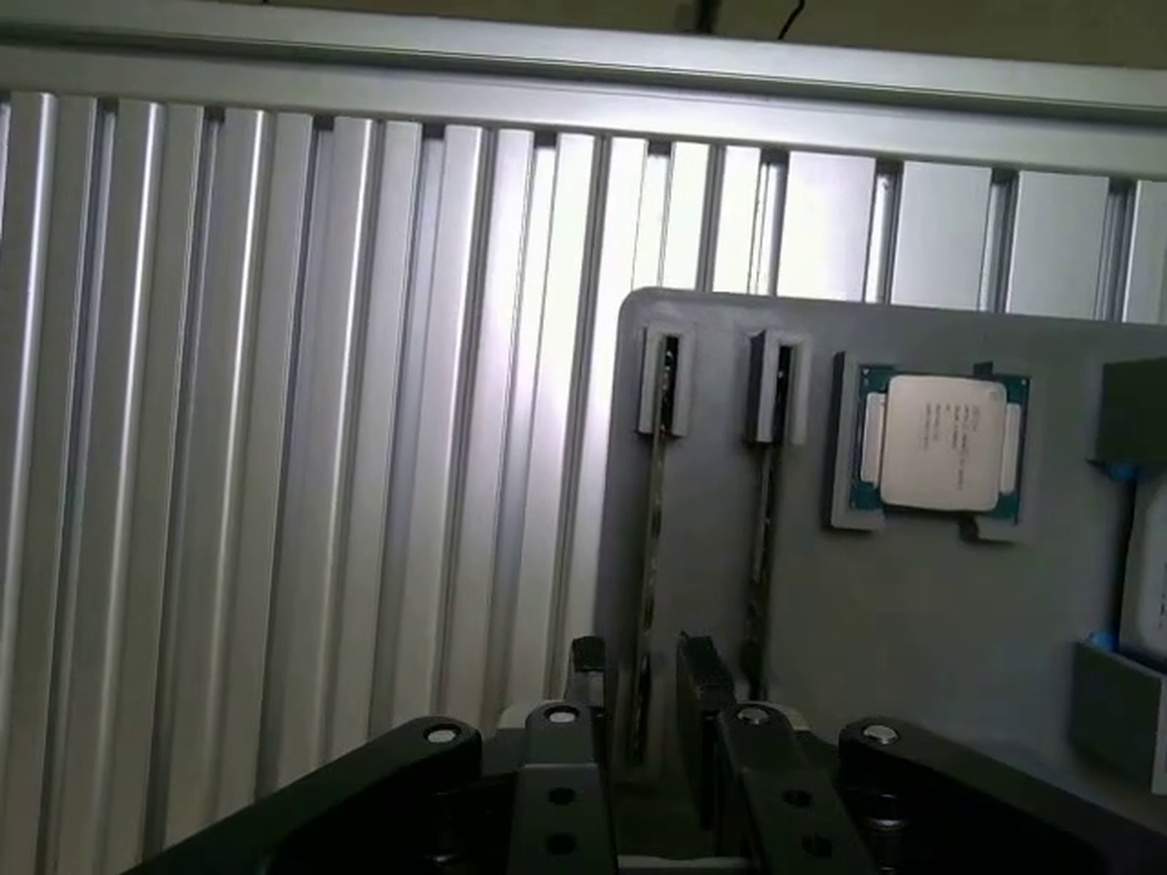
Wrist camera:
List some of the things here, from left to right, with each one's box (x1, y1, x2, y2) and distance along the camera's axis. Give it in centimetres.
- gray plastic tray: [596, 290, 1167, 826], 23.9 cm
- silver computer processor: [879, 376, 1007, 512], 22.5 cm
- white device: [1120, 474, 1167, 664], 22.0 cm

